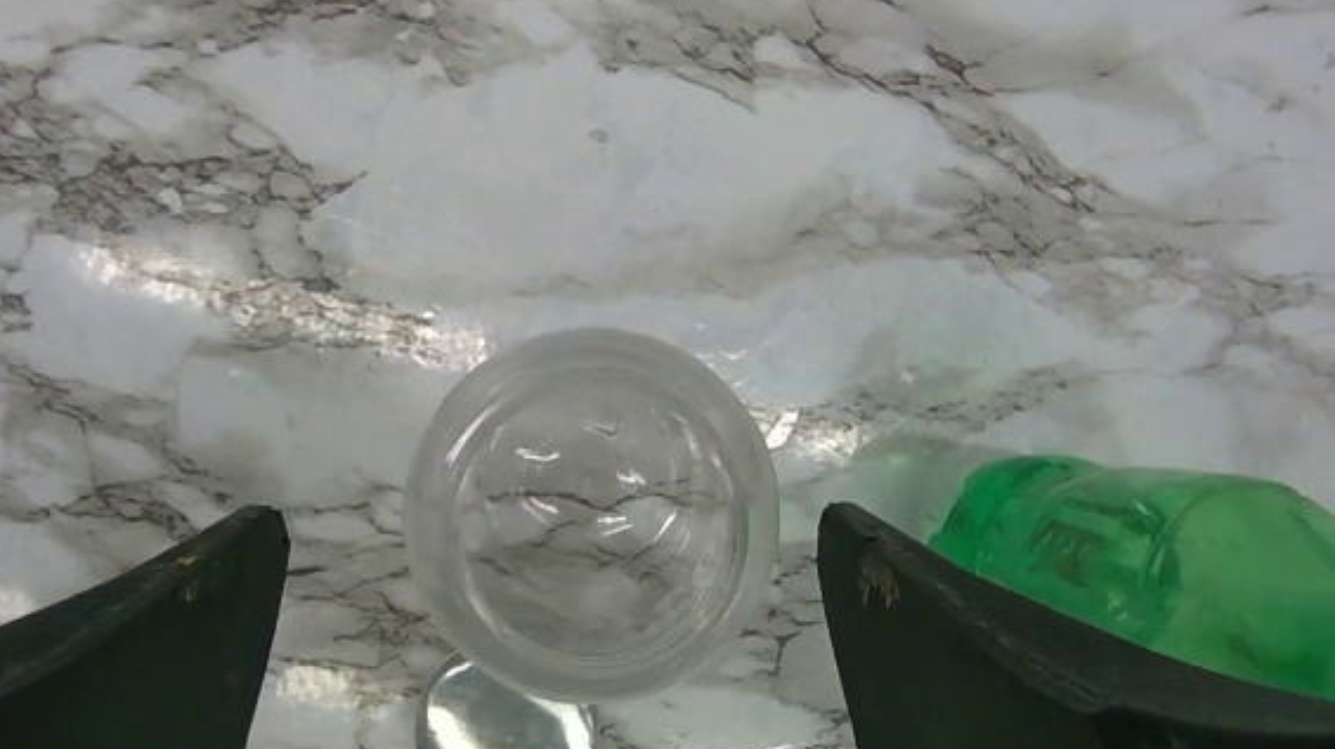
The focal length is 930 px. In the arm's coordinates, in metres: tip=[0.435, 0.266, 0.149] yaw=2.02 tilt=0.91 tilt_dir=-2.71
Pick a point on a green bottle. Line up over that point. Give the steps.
Green bottle: pixel (1206, 568)
Going straight down, the gripper lands at: (557, 489)
Offset right in the picture ≈ 0.122 m
Offset up in the picture ≈ -0.011 m
Picture right, in the arm's axes = (cos(yaw), sin(yaw)) = (cos(2.02), sin(2.02)) = (-0.434, 0.901)
Picture up, in the arm's axes = (-sin(yaw), cos(yaw)) = (-0.901, -0.434)
Move = offset right * picture right + offset up * picture up = 0.122 * (-0.434, 0.901) + (-0.011) * (-0.901, -0.434) = (-0.043, 0.115) m
New position = tip + move = (0.435, 0.266) + (-0.043, 0.115) = (0.392, 0.381) m
Distance to move = sqrt((-0.043)^2 + 0.115^2) = 0.123 m
Already lined up (within 0.02 m)? 0.123 >= 0.02, so no
